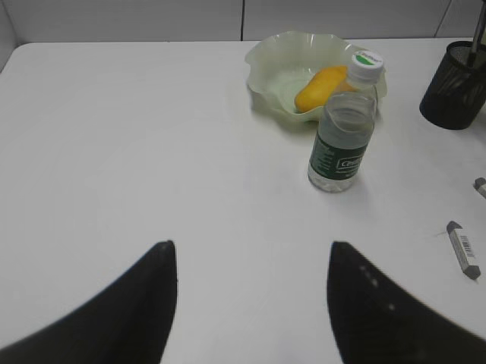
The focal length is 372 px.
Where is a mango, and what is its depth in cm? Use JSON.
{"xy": [319, 84], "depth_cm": 52.9}
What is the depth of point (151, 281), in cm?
9.2
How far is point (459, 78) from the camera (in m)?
0.505
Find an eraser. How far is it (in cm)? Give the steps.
Location: (462, 248)
Edge pixels: (451, 221), (474, 279)
Apparent span = √((474 − 451)² + (279 − 221)²) = 62 px
Real span ≈ 6.6 cm
Depth = focal length × real span ÷ apparent span = 372 × 6.6 ÷ 62 = 39.6 cm
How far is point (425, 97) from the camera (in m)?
0.569
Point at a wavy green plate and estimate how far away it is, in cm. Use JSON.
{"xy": [271, 59], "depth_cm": 60.4}
